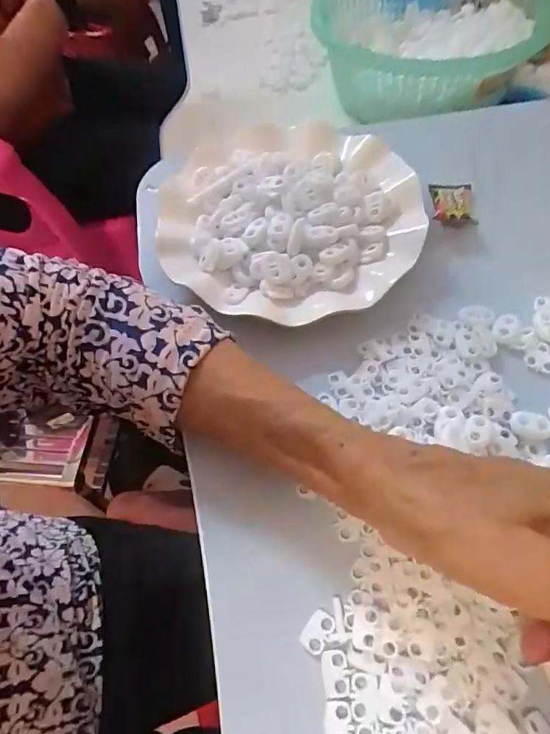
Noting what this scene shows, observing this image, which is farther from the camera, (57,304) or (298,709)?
(57,304)

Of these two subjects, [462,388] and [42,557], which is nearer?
[462,388]

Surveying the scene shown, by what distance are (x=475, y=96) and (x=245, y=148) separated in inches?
10.15

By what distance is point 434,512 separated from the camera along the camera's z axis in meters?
0.171

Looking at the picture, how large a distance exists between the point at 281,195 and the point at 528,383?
20.7 cm

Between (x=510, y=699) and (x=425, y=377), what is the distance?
160 millimetres

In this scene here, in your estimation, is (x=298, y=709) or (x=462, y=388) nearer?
(x=298, y=709)

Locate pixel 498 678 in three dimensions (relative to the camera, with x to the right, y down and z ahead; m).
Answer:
(0.099, 0.139, 0.214)

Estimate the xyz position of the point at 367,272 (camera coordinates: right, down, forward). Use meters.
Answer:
(0.061, -0.063, 0.314)

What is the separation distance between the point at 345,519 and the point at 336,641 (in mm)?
56

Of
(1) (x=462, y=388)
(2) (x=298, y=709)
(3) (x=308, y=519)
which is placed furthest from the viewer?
(1) (x=462, y=388)

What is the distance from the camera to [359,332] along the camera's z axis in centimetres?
29.9

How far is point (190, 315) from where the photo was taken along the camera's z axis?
258mm

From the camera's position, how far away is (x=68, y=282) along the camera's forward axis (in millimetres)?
266

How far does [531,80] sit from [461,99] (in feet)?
0.658

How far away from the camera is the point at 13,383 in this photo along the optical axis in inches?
10.57

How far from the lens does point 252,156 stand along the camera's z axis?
14.34 inches

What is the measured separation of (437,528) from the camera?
0.555 ft

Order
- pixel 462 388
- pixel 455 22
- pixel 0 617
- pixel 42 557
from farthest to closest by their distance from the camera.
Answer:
1. pixel 455 22
2. pixel 42 557
3. pixel 0 617
4. pixel 462 388

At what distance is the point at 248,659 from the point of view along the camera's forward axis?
0.741ft

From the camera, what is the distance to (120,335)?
0.255m

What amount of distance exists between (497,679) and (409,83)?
471 millimetres

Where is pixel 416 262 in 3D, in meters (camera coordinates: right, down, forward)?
(0.092, -0.069, 0.309)
